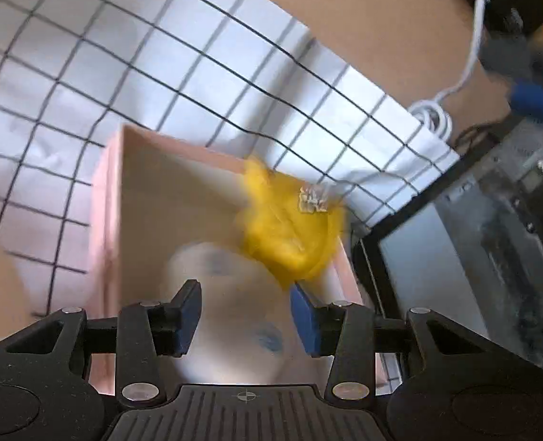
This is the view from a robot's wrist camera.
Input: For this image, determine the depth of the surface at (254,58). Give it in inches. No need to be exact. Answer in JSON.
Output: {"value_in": 11}
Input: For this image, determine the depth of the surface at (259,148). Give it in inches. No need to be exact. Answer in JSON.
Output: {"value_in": 13}
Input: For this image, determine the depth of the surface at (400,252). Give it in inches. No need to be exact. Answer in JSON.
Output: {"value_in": 15}
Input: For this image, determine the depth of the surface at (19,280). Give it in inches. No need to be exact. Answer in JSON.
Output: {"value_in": 3}
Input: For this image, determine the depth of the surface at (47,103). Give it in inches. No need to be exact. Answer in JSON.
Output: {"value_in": 8}
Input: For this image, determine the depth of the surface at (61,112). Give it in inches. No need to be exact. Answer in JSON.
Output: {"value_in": 9}
